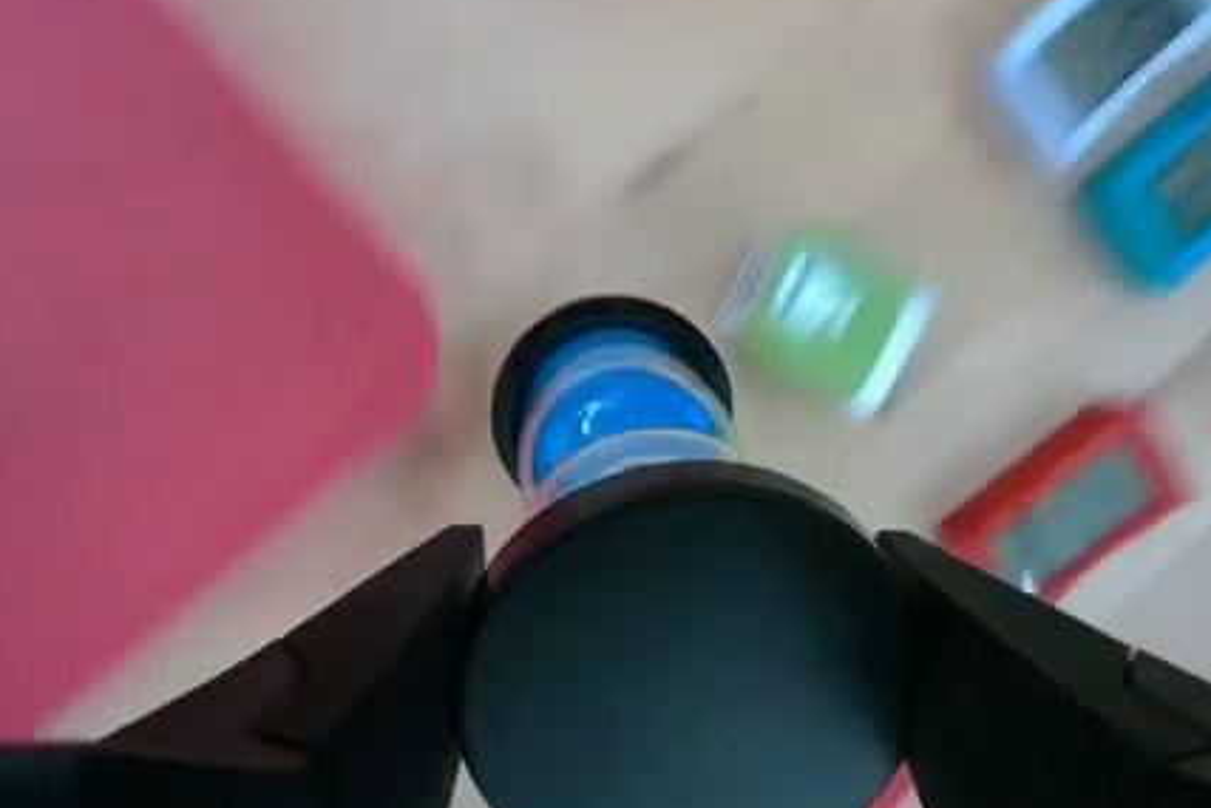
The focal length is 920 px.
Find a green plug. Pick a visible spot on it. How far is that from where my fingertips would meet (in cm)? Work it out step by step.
Where the fingertips would meet: pixel (672, 569), depth ≈ 11.0 cm
Green plug: pixel (823, 318), depth ≈ 20.7 cm
Ahead = object depth - fingertip depth = 20.7 - 11.0 = 9.7 cm
Right of the fingertips ≈ 4.3 cm
Down from the fingertips ≈ -3.9 cm
Total distance = sqrt(ahead^2 + right^2 + down^2) = sqrt(9.7^2 + 4.3^2 + (-3.9)^2) = 11.3 cm
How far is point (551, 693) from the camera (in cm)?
8.9
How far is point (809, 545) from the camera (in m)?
0.087
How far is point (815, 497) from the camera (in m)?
0.090
